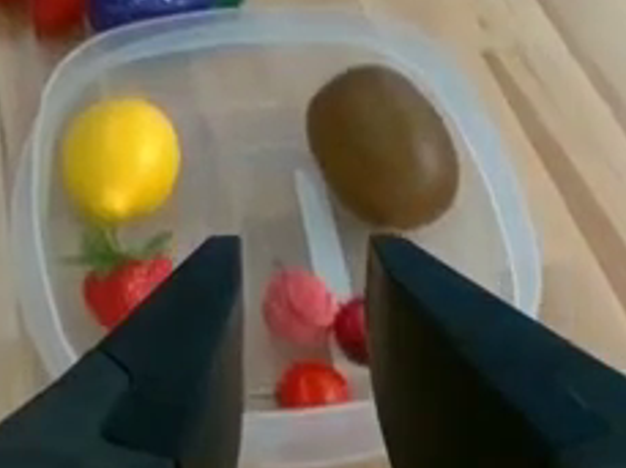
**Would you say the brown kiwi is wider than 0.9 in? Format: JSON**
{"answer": true}

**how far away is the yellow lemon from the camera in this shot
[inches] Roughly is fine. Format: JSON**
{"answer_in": 13}

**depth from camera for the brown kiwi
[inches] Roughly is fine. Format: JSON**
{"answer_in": 13}

